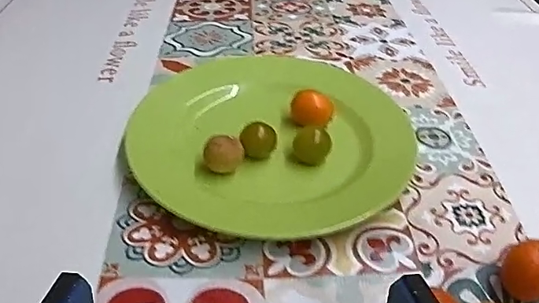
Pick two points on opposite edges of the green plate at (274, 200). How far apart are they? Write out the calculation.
Real span ≈ 21.3 cm
Edge pixels: (124, 142), (415, 153)
Span in pixels = √((415 - 124)² + (153 - 142)²) = 291 px
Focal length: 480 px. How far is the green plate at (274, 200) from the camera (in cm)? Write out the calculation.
Depth = focal length · real span / span in pixels = 480 · 21.3 / 291 = 35.1 cm
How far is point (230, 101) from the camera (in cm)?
41.3
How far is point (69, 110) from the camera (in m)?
0.419
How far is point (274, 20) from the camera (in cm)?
56.5
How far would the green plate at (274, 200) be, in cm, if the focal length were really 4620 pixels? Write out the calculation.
Depth = focal length · real span / span in pixels = 4620 · 21.3 / 291 = 338.2 cm
